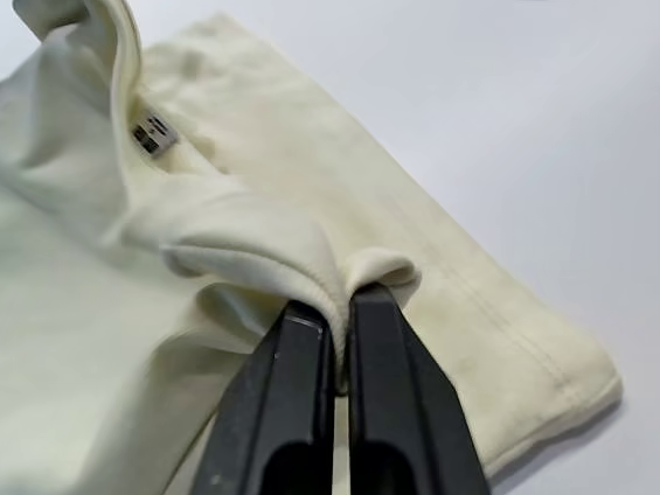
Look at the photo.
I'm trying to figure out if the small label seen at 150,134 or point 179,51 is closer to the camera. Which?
The small label seen at 150,134.

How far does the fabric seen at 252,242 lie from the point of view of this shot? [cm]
7.8 centimeters.

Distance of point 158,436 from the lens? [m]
0.120 meters.

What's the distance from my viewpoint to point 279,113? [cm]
20.0 centimeters.

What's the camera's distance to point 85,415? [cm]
13.3 centimeters.

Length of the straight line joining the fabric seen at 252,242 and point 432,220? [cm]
9.5 centimeters.

